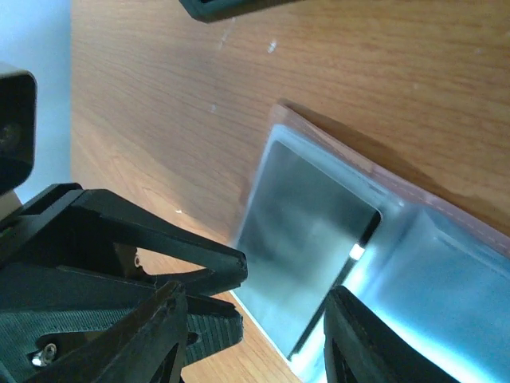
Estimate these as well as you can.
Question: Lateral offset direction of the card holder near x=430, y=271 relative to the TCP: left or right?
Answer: right

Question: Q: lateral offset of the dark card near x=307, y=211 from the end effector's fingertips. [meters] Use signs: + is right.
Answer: 0.019

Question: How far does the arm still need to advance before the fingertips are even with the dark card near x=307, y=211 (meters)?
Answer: 0.037

